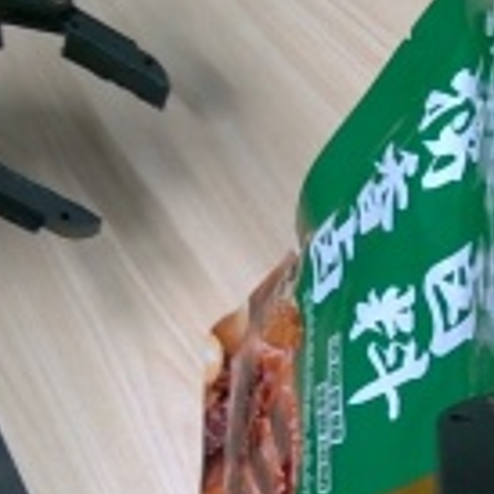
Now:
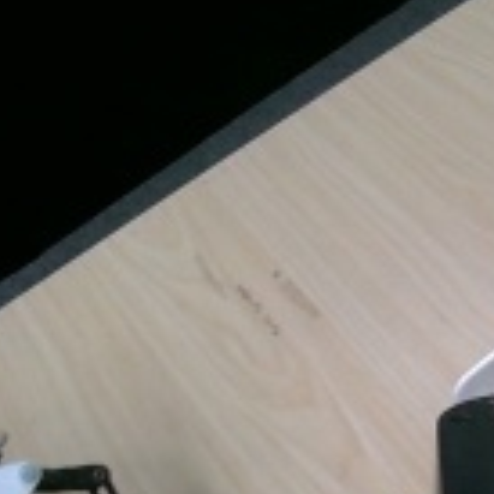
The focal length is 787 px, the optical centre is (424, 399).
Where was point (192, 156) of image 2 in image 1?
out of view
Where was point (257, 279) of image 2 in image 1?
out of view
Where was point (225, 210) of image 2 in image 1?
out of view
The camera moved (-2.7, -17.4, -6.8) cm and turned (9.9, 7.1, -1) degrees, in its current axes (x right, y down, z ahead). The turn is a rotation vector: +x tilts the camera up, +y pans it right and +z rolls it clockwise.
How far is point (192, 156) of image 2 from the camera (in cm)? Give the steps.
Same point in image 1: out of view, so can't triangulate
Depth ≈ 144.8 cm
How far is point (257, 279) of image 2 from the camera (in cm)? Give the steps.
Same point in image 1: out of view, so can't triangulate
Depth ≈ 50.8 cm
